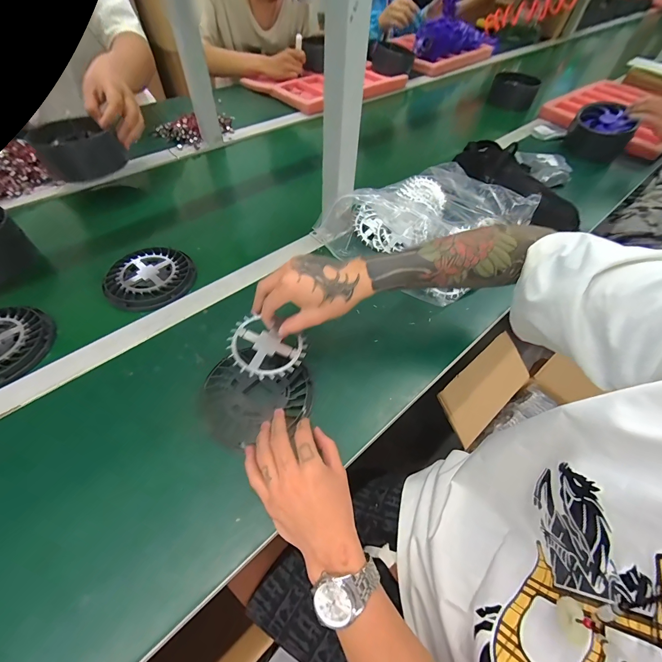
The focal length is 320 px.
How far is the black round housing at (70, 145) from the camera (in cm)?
63.8
